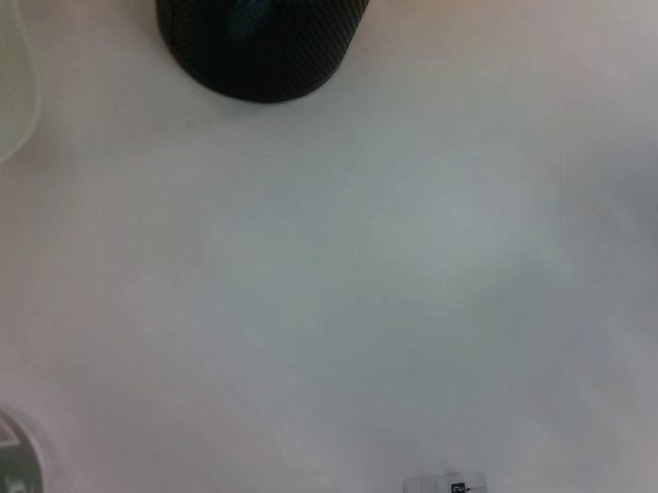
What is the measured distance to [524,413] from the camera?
0.782 ft

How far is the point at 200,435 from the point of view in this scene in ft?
0.694

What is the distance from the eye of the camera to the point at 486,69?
27.6 centimetres

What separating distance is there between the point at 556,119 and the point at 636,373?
4.40 inches

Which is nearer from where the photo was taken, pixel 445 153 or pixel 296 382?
pixel 296 382

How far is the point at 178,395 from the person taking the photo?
21.3 centimetres

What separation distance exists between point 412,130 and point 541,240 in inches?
2.75

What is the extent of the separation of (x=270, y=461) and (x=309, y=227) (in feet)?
0.281

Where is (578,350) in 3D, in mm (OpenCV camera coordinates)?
(102, 40, 250)

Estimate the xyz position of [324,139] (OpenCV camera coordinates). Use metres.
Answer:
(0.001, -0.044, 0.250)

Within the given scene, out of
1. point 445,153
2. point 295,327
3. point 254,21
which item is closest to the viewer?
point 254,21

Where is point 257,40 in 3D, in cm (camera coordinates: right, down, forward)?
(-2.2, -7.0, 21.1)

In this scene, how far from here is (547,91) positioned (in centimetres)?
28.0

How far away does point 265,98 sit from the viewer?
24.5 centimetres

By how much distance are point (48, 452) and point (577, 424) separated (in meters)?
0.189

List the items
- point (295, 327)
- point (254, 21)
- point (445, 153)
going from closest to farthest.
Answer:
point (254, 21), point (295, 327), point (445, 153)

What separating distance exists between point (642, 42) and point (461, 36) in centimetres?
9.3

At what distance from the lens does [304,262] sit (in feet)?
0.771

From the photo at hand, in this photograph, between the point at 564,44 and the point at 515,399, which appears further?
the point at 564,44

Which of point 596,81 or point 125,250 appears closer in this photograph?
point 125,250

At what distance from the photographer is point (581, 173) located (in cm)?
27.2

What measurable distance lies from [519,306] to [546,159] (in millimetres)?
67

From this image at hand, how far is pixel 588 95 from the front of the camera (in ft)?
0.932
